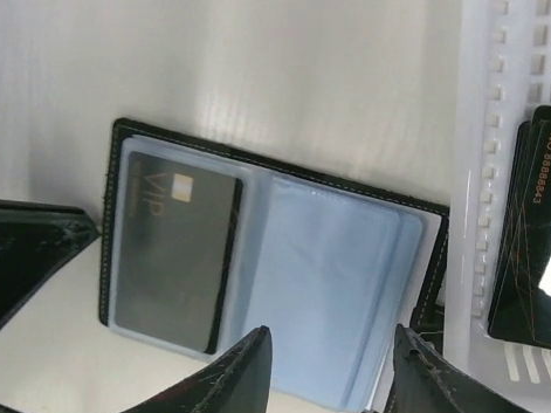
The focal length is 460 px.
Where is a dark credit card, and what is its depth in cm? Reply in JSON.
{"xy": [178, 212], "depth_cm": 20.2}
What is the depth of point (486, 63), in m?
0.167
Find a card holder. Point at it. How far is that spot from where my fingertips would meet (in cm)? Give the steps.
Where the fingertips would meet: at (332, 337), depth ~ 14.9 cm
Card holder: at (252, 241), depth ~ 19.8 cm
Forward = object depth - fingertip depth = 19.8 - 14.9 = 4.9 cm
Right of the fingertips ~ -3.6 cm
Down from the fingertips ~ -3.5 cm
Total distance = sqrt(forward**2 + right**2 + down**2) = sqrt(4.9**2 + (-3.6)**2 + (-3.5)**2) = 7.0 cm
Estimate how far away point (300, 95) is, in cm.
18.6
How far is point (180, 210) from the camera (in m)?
0.201
